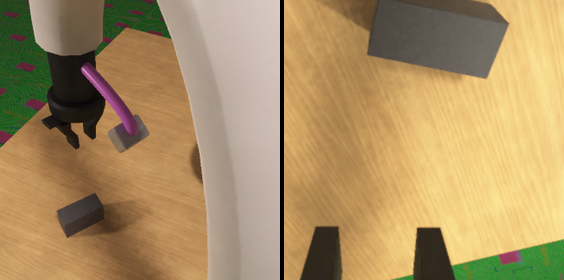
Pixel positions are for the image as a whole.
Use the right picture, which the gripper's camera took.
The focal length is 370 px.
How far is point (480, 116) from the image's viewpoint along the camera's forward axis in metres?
0.296

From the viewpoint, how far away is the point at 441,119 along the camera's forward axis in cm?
29.4

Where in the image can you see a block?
[436, 30]

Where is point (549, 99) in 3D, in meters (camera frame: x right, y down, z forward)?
(0.091, -0.030, 0.293)

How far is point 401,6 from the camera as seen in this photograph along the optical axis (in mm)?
201

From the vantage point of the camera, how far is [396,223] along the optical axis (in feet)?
1.160

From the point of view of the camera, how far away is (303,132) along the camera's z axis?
28.8 cm

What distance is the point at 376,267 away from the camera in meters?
0.389

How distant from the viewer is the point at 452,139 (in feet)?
1.002

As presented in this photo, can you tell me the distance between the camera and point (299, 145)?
0.295 meters
